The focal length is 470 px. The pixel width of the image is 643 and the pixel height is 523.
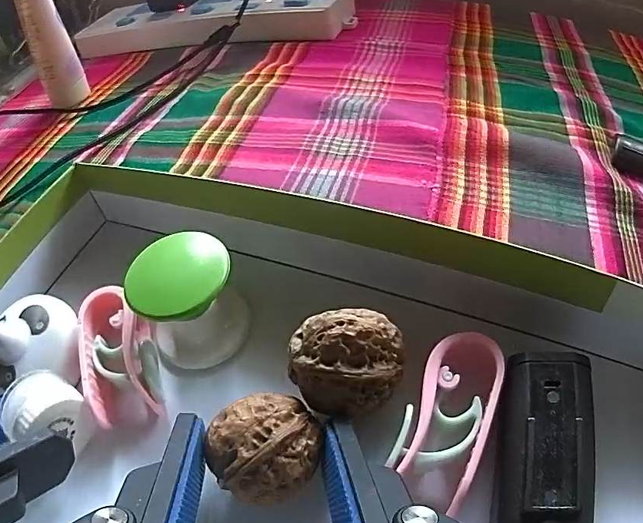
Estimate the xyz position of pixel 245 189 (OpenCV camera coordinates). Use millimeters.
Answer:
(-24, -24, 152)

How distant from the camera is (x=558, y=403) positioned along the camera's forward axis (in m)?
0.106

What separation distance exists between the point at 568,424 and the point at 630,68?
31.5 centimetres

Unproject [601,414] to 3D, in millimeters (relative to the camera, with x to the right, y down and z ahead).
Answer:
(87, 43, 121)

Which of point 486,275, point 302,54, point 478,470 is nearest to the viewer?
point 478,470

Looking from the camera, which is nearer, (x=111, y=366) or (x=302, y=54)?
(x=111, y=366)

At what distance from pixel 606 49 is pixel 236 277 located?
0.348m

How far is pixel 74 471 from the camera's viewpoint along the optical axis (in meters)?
0.123

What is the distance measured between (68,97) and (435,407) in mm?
329

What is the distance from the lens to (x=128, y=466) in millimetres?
125

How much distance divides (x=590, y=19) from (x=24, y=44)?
593 millimetres

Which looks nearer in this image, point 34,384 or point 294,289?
point 34,384

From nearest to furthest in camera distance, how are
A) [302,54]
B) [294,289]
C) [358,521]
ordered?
[358,521] → [294,289] → [302,54]

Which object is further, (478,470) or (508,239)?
(508,239)

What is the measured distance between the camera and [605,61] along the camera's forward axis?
0.289 meters

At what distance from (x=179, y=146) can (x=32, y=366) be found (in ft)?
0.475

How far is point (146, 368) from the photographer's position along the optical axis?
0.451 ft

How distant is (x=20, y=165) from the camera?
0.262m

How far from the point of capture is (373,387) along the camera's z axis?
0.384 feet

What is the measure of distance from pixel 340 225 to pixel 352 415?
58 millimetres

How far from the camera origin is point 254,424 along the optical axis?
0.108 m

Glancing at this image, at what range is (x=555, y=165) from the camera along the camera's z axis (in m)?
0.199

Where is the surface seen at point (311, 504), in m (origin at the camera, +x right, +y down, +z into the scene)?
(-0.001, 0.065, 0.115)
